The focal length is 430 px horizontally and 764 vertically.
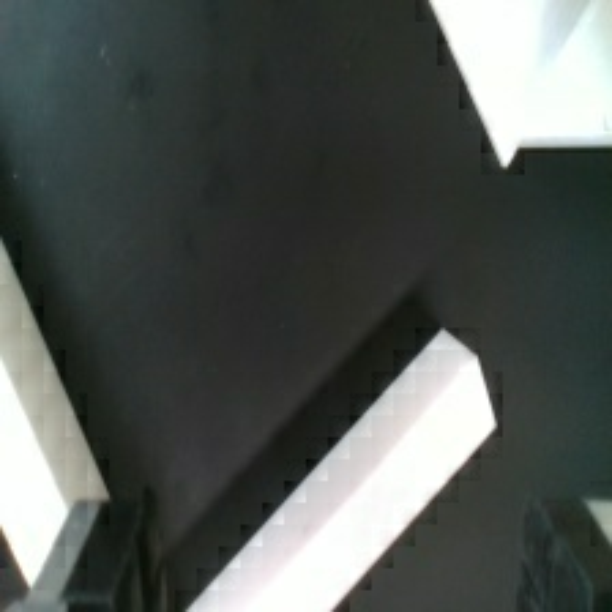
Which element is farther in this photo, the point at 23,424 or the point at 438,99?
the point at 438,99

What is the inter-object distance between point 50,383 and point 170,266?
54 mm

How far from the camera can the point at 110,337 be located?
184 mm

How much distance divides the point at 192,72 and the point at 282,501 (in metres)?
0.115

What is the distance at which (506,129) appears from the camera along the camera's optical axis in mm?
204

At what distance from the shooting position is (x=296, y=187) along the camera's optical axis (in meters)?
0.191

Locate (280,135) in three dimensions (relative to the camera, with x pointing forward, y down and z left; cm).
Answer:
(18.8, -4.1, 1.3)

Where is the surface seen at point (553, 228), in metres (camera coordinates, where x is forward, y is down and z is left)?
(0.215, -0.020, -0.120)

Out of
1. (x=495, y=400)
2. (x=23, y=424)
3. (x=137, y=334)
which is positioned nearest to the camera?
(x=23, y=424)

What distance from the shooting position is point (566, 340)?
223 mm

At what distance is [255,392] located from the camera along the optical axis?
0.646 ft

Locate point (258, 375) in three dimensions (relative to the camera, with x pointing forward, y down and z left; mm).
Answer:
(196, 19, 24)

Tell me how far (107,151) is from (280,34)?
0.076 meters

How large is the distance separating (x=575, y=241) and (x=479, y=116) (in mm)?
65

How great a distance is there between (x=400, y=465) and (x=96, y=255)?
135 millimetres

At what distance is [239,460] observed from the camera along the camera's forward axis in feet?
0.652

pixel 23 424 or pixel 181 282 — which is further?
pixel 181 282

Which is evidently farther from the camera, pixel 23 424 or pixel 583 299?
pixel 583 299

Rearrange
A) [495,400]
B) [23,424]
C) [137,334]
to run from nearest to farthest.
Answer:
1. [23,424]
2. [137,334]
3. [495,400]

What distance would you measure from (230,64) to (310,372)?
8.4 centimetres

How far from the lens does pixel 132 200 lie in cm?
18.0

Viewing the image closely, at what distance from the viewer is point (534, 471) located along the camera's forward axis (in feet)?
0.745

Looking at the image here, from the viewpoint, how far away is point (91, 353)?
0.183m
